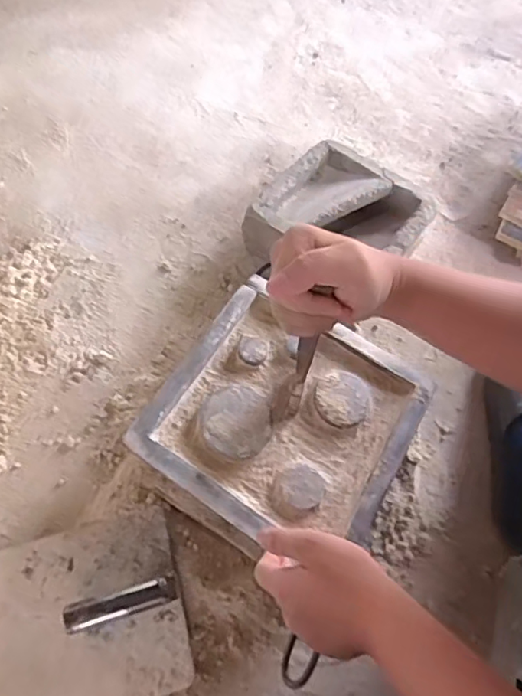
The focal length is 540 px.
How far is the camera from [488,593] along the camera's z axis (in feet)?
2.08

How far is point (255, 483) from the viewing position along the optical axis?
1.804 ft

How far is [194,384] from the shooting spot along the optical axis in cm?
58.3

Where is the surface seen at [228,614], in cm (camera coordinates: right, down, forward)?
(-3.4, 26.8, 59.7)

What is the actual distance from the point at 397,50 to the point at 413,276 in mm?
852

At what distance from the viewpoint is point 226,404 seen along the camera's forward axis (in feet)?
1.84

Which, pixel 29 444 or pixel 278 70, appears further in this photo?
pixel 278 70

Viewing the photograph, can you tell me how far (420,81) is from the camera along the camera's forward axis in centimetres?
96.0

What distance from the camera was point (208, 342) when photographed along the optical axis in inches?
23.07

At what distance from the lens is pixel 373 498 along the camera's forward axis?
0.54 meters

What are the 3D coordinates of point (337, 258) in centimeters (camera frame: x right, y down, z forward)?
(4.5, -5.4, 31.2)

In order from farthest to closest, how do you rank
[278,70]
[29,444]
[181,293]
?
1. [278,70]
2. [181,293]
3. [29,444]

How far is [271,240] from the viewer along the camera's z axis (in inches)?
27.81

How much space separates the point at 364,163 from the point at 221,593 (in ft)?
1.86

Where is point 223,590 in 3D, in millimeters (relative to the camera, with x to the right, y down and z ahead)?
(-40, 247, 600)

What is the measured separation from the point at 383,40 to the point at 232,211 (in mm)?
526

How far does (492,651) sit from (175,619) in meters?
0.33

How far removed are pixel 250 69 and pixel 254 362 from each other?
2.003ft

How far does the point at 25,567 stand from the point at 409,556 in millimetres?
415

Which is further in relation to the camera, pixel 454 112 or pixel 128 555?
pixel 454 112

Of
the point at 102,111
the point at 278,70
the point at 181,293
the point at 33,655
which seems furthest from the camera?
the point at 278,70

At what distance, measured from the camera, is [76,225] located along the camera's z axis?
2.523ft

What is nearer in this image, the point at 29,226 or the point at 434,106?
the point at 29,226
